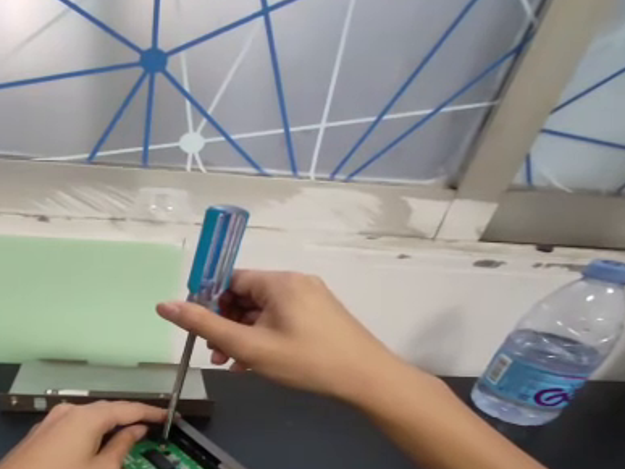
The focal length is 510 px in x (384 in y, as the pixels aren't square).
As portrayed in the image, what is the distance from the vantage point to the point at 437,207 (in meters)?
0.60

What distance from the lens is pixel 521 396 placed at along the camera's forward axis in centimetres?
48.9

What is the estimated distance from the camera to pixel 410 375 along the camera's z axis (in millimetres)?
257

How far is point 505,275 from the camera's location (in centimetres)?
56.7

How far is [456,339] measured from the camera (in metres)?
0.60

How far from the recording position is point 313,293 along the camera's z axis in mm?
278

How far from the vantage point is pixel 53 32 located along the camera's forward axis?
42.3 cm

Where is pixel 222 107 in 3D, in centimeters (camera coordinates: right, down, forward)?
(-8.5, -14.6, 49.5)

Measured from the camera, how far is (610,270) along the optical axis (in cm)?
48.1

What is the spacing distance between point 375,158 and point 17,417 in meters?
0.46

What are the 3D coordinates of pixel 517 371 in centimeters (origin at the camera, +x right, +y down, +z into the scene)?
(17.4, 16.2, 49.2)

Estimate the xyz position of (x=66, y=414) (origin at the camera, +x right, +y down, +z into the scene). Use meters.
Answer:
(-0.147, 0.145, 0.269)

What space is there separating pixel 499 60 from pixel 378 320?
0.32 metres

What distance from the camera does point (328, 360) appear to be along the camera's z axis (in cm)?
25.4
